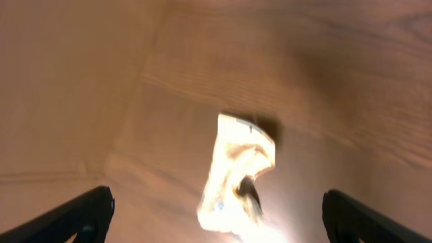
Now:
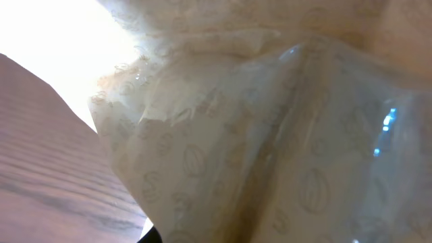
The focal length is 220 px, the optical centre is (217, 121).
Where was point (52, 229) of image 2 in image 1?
[191, 202]
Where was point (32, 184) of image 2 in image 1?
[186, 181]
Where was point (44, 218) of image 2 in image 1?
[188, 196]
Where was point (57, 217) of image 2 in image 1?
[193, 197]
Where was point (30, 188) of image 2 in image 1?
[185, 182]
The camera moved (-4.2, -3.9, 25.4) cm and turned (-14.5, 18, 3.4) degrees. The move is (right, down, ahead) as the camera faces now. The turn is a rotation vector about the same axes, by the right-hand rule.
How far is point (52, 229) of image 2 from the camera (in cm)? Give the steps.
In image 1: (191, 202)
Lens distortion: small
With the camera's turn undone = (191, 202) rotated by (14.5, -18, -3.4) degrees = (123, 150)
Parallax in y = 150 − 229 = -79 px
Pixels from centre = 150 − 121 = 29 px
Depth = (focal length × move down − pixels from centre × move ahead) / parallax = (220 × (-3.9) − 29 × 25.4) / (-79) = (-858 − 736.6) / (-79) = -1594.6 / (-79) = 20.2 cm
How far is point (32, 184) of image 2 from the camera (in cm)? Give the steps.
In image 1: (186, 181)
Lens distortion: small
With the camera's turn undone = (186, 181) rotated by (14.5, -18, -3.4) degrees = (114, 130)
Parallax in x = 114 − 32 = 82 px
Pixels from centre = 114 − 217 = -103 px
Depth = (focal length × move right − pixels from centre × move ahead) / parallax = (220 × (-4.2) − (-103) × 25.4) / 82 = (-924 − (-2616.2)) / 82 = 1692.2 / 82 = 20.6 cm
